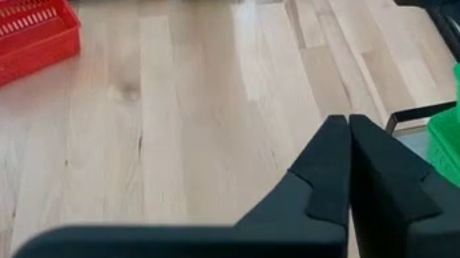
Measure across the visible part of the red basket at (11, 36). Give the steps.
Real size ≈ 11.8 cm
Opposite edges: (2, 0), (27, 75)
Size in pixels = √((27 − 2)² + (75 − 0)²) = 79 px
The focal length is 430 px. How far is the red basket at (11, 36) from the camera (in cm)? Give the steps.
Depth = focal length × real size ÷ size in pixels = 430 × 11.8 ÷ 79 = 64.2 cm
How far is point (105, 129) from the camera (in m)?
0.562
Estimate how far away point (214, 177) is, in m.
0.532
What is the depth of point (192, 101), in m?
0.600
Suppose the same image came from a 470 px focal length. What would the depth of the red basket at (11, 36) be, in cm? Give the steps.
Depth = focal length × real size ÷ size in pixels = 470 × 11.8 ÷ 79 = 70.2 cm
